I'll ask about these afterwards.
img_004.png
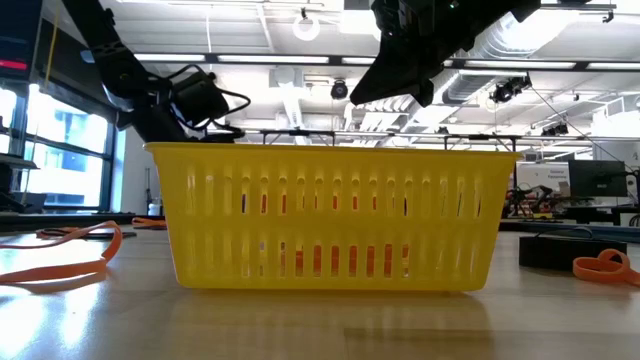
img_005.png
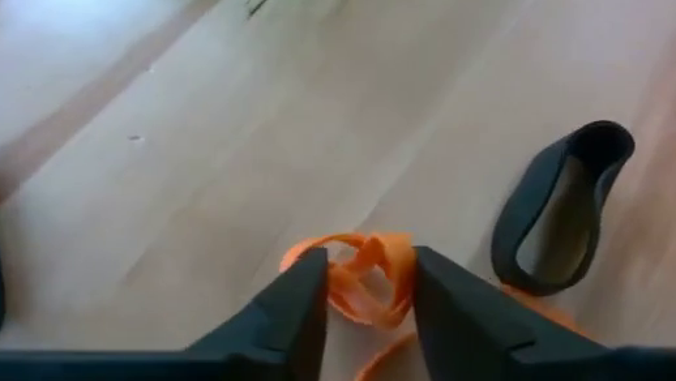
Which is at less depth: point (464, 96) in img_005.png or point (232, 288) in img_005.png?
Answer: point (232, 288) in img_005.png
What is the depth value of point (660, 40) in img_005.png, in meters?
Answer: 0.155
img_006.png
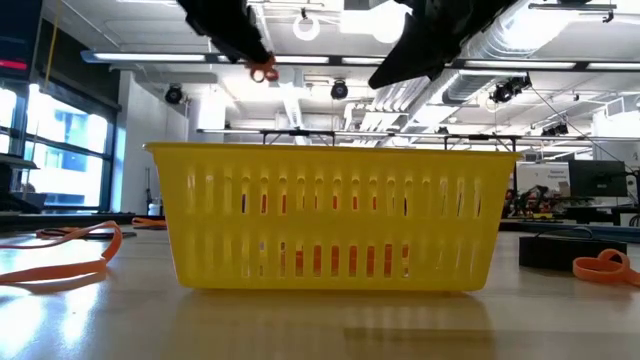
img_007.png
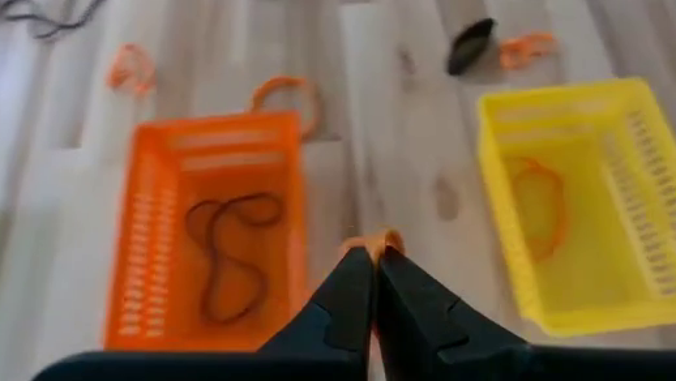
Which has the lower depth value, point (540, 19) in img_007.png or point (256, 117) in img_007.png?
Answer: point (256, 117) in img_007.png
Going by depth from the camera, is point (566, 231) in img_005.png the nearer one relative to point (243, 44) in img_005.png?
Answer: Yes.
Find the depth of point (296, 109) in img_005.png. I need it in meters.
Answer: 0.138
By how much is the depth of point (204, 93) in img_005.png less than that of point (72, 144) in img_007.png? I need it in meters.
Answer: 0.206
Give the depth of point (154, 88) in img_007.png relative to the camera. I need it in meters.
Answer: 0.363
